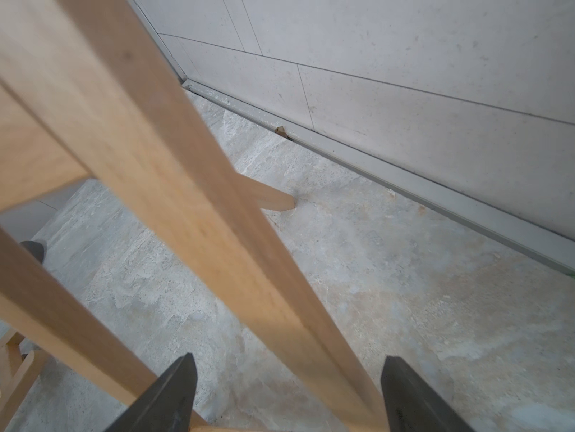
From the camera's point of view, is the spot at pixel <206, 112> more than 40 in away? No
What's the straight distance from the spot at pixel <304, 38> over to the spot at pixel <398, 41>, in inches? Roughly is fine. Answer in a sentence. In the real scene, the spot at pixel <304, 38> and the spot at pixel <398, 41> are separated by 4 in, point to point.
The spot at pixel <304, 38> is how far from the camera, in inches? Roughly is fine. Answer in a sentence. The spot at pixel <304, 38> appears at a camera distance of 10 in.
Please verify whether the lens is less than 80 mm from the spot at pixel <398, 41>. No
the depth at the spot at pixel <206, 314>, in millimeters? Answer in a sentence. Measured from the camera, the spot at pixel <206, 314> is 265 mm away.
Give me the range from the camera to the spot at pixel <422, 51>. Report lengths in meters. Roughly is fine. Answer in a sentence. From where the picture was taken, the spot at pixel <422, 51> is about 0.17 m away.
